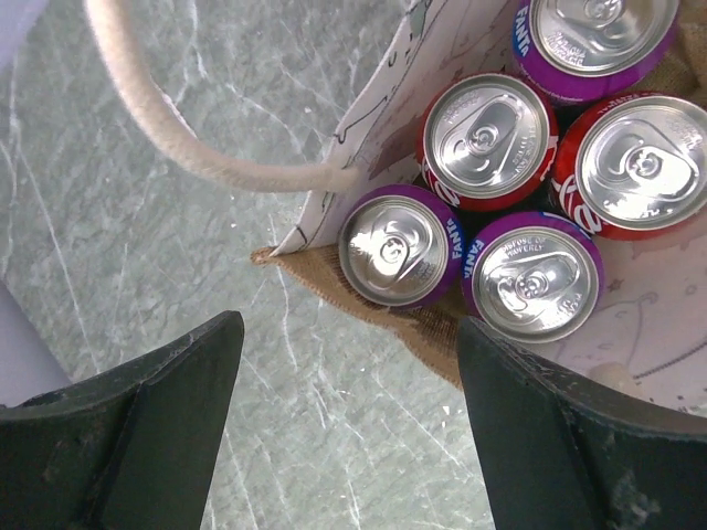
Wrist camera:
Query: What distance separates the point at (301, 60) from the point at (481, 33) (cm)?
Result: 16 centimetres
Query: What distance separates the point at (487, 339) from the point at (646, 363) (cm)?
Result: 11 centimetres
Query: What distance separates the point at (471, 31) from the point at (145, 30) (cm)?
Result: 30 centimetres
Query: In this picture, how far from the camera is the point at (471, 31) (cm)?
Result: 20 centimetres
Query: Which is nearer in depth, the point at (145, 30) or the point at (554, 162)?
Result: the point at (554, 162)
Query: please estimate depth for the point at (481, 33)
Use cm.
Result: 21 centimetres
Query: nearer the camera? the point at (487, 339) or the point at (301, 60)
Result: the point at (487, 339)
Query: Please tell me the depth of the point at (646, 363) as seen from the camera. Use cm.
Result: 18 centimetres
